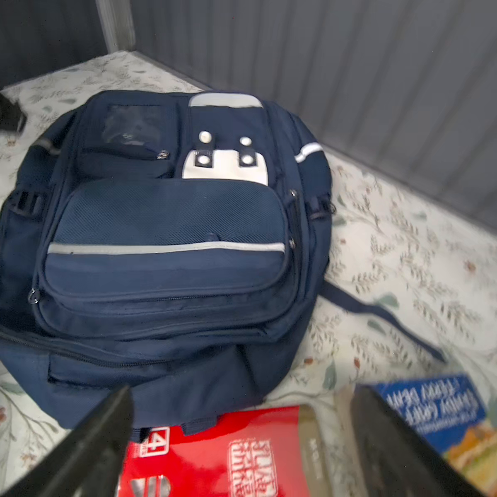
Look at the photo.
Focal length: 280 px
Which direction, left or right as seen in the image, should the red packet at [227, 452] be nudged to get it farther from the blue book at [433, 409]?
A) right
B) left
Answer: B) left
Suppose a calibration error shifted a marker from the red packet at [227, 452] to the blue book at [433, 409]. In which direction is the shift, right or left?
A) right
B) left
Answer: A) right
